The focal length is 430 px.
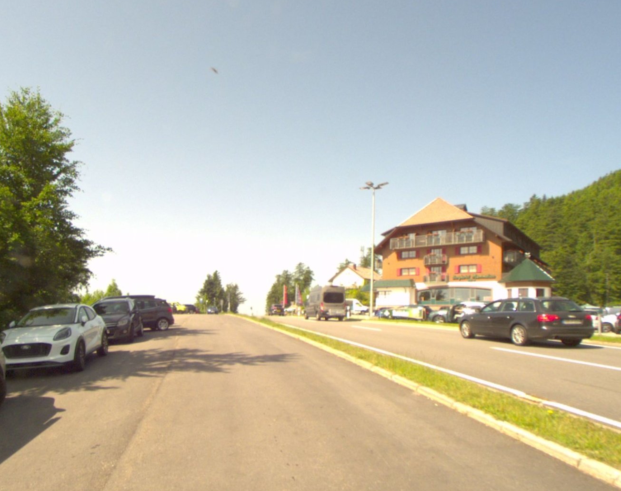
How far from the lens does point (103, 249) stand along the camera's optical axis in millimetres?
18003

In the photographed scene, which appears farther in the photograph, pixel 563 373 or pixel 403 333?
pixel 403 333

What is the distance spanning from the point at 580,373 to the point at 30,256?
57.3 feet

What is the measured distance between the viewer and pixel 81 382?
8.09 meters

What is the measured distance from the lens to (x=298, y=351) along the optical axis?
12.8 meters

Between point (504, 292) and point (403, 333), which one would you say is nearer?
point (403, 333)

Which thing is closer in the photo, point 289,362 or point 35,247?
point 289,362

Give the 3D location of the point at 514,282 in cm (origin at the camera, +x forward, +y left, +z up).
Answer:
(6659, -2787, -567)

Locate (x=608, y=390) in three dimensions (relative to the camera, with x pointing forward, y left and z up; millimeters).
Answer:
(7683, -4721, -2401)

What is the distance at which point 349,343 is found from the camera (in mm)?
15043

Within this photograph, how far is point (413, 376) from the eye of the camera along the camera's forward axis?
25.5 ft

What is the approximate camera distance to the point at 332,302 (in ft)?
106

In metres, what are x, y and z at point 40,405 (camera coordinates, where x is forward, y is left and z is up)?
(6.23, 4.44, -2.59)

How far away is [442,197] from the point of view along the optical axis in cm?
7558

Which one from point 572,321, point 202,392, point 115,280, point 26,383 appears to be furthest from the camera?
point 115,280

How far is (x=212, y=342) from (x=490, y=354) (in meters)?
8.64

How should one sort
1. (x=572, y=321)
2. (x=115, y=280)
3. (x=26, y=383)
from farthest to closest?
(x=115, y=280)
(x=572, y=321)
(x=26, y=383)

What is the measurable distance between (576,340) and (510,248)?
6466 centimetres

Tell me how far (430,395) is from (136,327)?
12369 millimetres

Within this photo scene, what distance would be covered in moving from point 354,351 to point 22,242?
10961mm

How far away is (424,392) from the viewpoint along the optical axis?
697 cm

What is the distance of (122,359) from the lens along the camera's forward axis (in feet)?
36.3

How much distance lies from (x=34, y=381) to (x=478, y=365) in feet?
32.3
